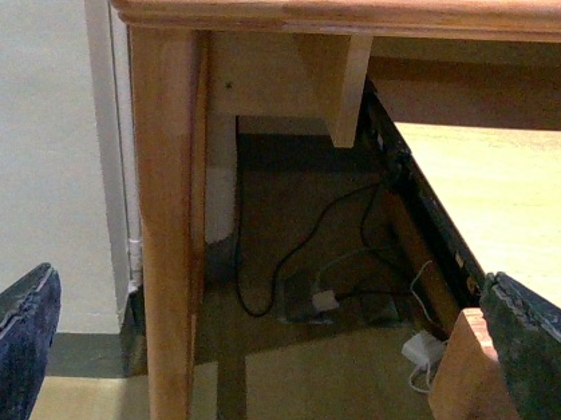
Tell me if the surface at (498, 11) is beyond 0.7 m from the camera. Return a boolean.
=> false
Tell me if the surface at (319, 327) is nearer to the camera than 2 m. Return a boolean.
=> true
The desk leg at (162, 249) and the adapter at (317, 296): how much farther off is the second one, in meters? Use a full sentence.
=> The front-to-back separation from the desk leg at (162, 249) back to the adapter at (317, 296) is 0.730 m.
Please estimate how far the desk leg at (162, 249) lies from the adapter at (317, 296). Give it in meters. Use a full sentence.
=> The actual distance between the desk leg at (162, 249) and the adapter at (317, 296) is close to 0.762 m.
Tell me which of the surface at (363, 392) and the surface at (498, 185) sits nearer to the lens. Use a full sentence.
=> Looking at the surface at (363, 392) and the surface at (498, 185), what sits nearer the lens is the surface at (498, 185).
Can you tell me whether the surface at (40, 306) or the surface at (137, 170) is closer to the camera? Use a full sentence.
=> Measured from the camera, the closer of the surface at (40, 306) and the surface at (137, 170) is the surface at (40, 306).
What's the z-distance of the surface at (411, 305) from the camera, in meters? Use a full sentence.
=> Along the camera's viewing axis, the surface at (411, 305) is 1.147 m out.
